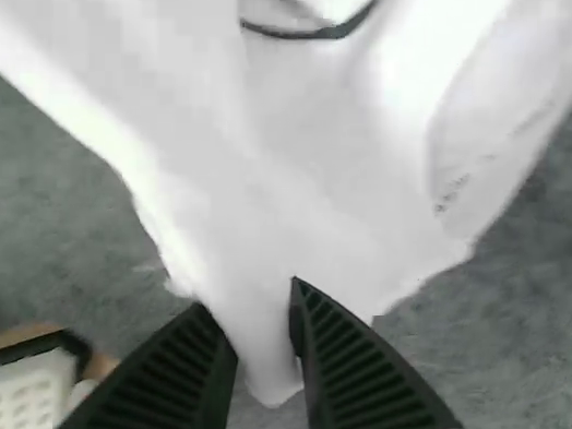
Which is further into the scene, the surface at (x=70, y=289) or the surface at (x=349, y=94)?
surface at (x=70, y=289)
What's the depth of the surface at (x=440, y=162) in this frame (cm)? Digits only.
18
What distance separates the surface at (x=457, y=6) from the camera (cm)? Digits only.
17
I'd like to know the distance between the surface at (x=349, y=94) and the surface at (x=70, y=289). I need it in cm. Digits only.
14
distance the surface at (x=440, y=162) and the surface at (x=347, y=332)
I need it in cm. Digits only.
10
